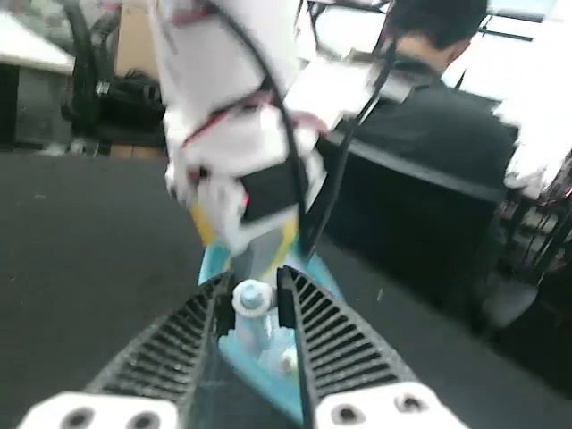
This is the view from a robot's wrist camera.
Relative to the camera, the surface at <415, 343> sits at a depth of 414 mm.
The depth of the surface at <76, 128> is 1911 mm.
The image puts the surface at <411, 303> at a depth of 489 mm.
Checking the surface at <391, 302> against the surface at <65, 312>, the farther from the camera turns out to be the surface at <391, 302>.
